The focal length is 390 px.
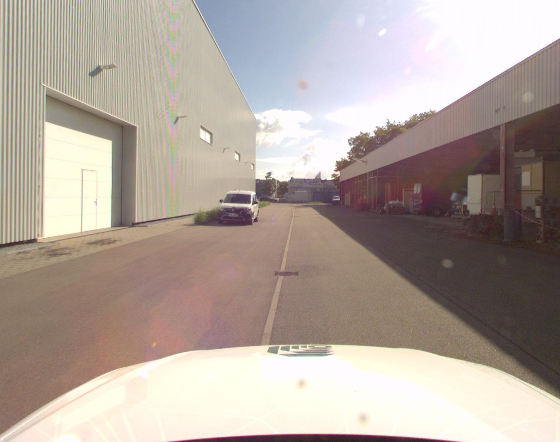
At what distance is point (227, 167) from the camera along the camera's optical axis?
3975cm

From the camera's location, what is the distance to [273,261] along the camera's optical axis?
31.6 ft

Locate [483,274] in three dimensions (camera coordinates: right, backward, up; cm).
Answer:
(376, -723, -96)

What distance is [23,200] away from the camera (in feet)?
34.6

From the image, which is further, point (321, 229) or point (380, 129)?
point (380, 129)

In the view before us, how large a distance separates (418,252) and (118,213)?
42.5 ft

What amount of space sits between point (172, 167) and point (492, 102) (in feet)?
53.9

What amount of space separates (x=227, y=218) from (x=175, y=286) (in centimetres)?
1345

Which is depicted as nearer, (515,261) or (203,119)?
(515,261)

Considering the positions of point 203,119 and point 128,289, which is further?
point 203,119

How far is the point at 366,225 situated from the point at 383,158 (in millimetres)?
13767

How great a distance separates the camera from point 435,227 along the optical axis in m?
17.7

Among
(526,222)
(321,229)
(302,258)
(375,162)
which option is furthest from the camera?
(375,162)

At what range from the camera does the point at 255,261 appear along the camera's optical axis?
968cm

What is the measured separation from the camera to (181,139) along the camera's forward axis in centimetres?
2422

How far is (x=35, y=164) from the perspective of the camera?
1093 cm

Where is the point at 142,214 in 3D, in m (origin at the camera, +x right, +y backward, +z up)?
(-6.33, -18.42, 0.32)

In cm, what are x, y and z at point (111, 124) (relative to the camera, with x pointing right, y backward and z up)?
(-701, -1645, 398)

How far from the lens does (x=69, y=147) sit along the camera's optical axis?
13623 mm

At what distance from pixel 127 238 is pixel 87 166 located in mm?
3748

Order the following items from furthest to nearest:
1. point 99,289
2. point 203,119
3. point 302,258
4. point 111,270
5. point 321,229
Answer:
1. point 203,119
2. point 321,229
3. point 302,258
4. point 111,270
5. point 99,289

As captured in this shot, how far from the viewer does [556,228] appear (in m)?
11.9

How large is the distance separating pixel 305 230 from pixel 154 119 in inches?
368
